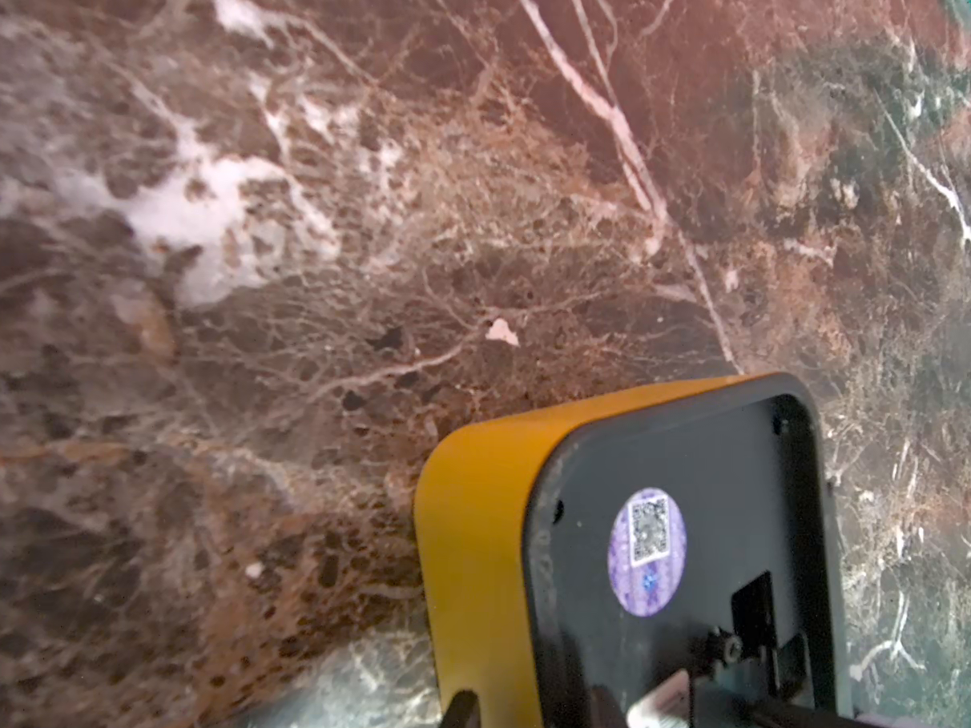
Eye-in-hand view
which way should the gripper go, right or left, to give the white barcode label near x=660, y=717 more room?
left
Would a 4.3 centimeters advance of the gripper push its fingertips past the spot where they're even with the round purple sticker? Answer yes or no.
yes
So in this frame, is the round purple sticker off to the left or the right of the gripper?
right
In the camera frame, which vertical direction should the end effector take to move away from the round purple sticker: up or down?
down
